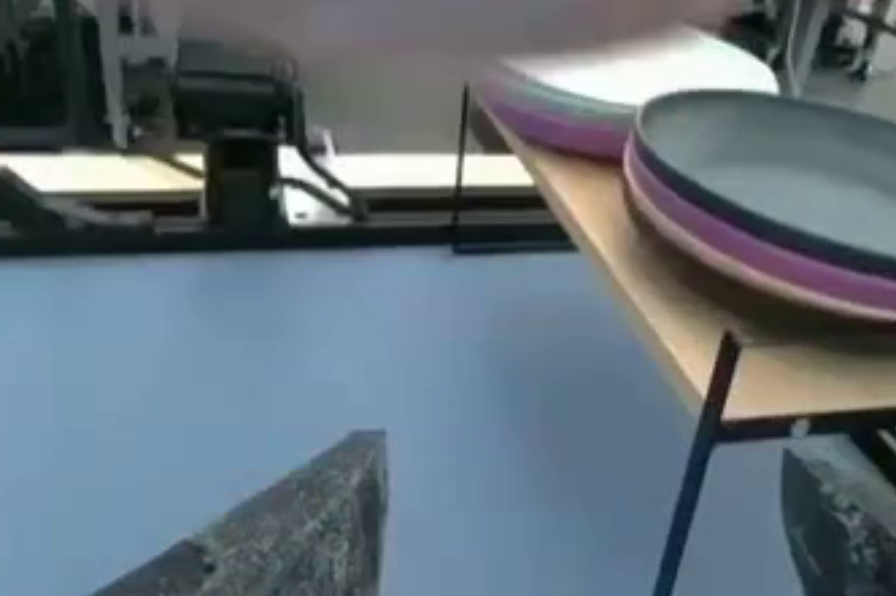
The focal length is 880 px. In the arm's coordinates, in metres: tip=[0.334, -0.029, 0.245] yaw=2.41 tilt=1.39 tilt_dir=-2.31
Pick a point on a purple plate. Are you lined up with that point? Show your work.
Purple plate: at (832, 279)
Going straight down, the gripper lands: below the image
Error right in the image ≈ 0.118 m
Error up in the image ≈ 0.192 m
Image right, in the arm's axes = (cos(yaw), sin(yaw)) = (cos(2.41), sin(2.41)) = (-0.744, 0.668)
Image up, in the arm's axes = (-sin(yaw), cos(yaw)) = (-0.668, -0.744)
Move = error right × image right + error up × image up = 0.118 × (-0.744, 0.668) + 0.192 × (-0.668, -0.744) = (-0.216, -0.064) m
New position = tip + move = (0.334, -0.029) + (-0.216, -0.064) = (0.118, -0.093) m
Length of the move = √((-0.216)² + (-0.064)²) = 0.225 m
Lined up (within 0.02 m)? 0.225 ≥ 0.02, so no
